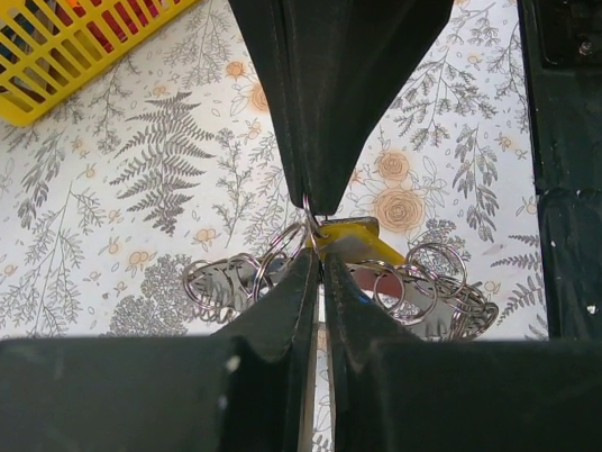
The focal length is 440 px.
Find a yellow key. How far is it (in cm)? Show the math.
Pixel: (353, 237)
Endpoints: (359, 260), (361, 218)
Size in pixels = √((361 − 359)² + (260 − 218)²) = 42 px
True size ≈ 1.5 cm
Depth = focal length × true size ÷ size in pixels = 440 × 1.5 ÷ 42 = 15.7 cm
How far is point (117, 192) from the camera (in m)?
0.401
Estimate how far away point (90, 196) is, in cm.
40.4
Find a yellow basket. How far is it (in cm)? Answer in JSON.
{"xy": [66, 1], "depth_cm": 39.0}
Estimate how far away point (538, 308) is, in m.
0.311
